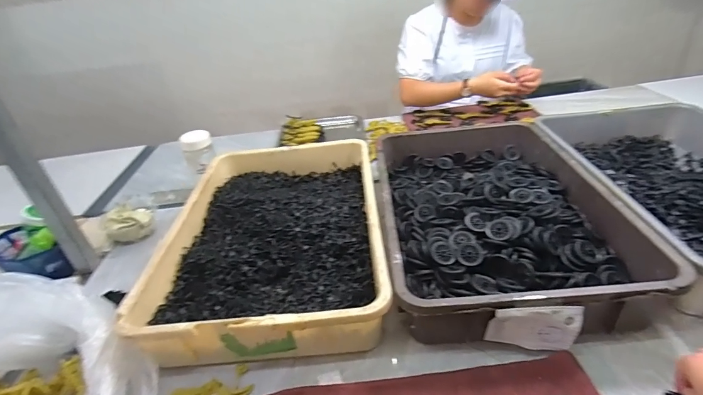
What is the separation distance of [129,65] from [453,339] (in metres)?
1.793

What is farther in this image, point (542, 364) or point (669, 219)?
point (669, 219)

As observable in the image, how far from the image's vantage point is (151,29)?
163.2 centimetres

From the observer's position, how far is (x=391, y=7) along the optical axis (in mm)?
1988

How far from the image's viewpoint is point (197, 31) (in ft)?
5.766

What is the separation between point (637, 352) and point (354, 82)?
78.96 inches

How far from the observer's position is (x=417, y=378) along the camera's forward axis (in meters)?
0.468

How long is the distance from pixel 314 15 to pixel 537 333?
1.931 m

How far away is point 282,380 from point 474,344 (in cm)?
26.0

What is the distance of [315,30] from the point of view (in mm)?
2011

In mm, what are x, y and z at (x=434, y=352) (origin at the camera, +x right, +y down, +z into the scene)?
(110, 207, 495)

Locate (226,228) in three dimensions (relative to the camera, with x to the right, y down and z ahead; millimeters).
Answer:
(-235, 57, 696)

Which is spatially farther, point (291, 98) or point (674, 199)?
point (291, 98)

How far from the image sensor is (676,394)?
0.416 meters

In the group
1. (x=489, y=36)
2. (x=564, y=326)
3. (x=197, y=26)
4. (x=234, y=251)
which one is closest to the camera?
(x=564, y=326)

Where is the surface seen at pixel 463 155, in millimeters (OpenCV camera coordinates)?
(265, -99, 883)

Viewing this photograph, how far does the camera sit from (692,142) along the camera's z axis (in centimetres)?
82.0

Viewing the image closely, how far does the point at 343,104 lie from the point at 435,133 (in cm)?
151.6

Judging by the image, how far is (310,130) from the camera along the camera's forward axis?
1.100 metres

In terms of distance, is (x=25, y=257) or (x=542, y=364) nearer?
(x=542, y=364)

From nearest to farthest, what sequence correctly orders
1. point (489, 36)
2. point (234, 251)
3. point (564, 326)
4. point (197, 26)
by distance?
point (564, 326)
point (234, 251)
point (489, 36)
point (197, 26)

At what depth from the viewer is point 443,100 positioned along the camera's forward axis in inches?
43.35

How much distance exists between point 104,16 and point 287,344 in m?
1.627
